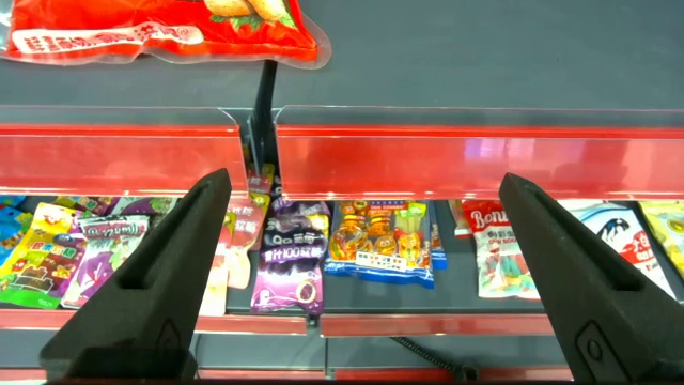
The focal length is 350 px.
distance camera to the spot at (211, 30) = 18.7 cm
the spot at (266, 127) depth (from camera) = 18.2 cm
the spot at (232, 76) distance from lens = 18.5 cm
